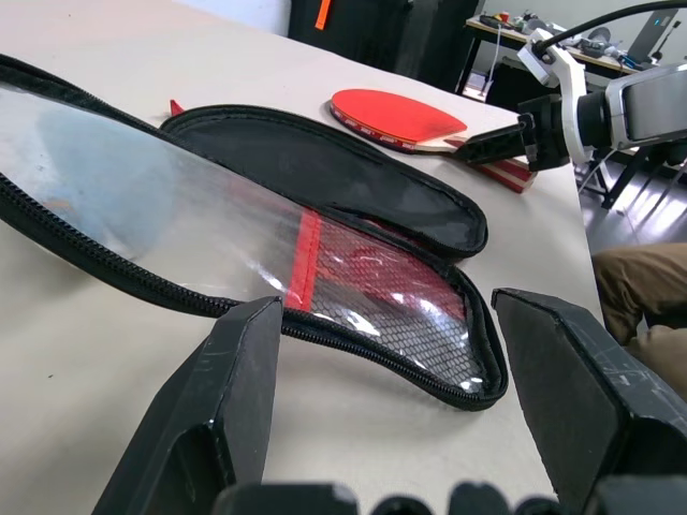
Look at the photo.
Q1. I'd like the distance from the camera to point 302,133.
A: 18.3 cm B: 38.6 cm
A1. B

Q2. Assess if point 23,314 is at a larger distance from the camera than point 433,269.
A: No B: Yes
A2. A

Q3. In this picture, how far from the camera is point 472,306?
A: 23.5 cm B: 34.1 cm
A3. A

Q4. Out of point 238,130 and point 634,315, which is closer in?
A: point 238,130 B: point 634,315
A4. A

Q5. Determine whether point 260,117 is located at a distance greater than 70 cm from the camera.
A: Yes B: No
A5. B

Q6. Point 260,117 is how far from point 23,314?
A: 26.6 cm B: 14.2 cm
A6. A

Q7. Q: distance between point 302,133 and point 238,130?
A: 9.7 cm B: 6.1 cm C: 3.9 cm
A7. B

